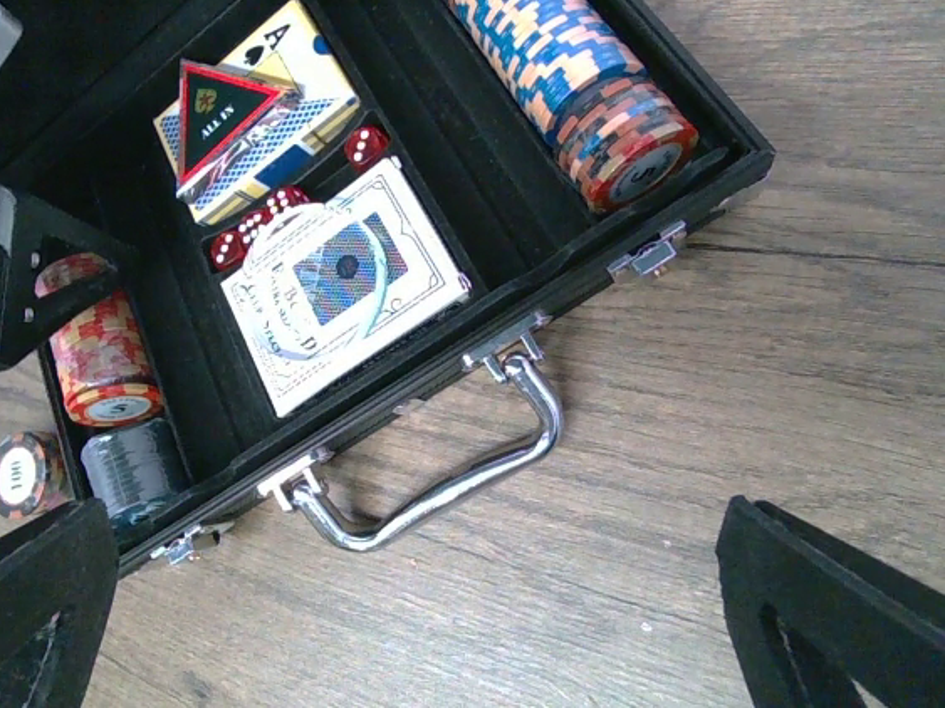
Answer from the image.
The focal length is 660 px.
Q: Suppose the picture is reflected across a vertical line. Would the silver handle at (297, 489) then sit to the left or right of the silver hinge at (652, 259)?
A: right
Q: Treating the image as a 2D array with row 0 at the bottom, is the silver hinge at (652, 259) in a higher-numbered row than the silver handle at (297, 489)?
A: yes
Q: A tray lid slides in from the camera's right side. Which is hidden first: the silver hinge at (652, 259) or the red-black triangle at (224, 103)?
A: the silver hinge
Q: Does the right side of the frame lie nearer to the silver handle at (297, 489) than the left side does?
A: no
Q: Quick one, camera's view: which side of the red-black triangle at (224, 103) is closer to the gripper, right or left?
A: right
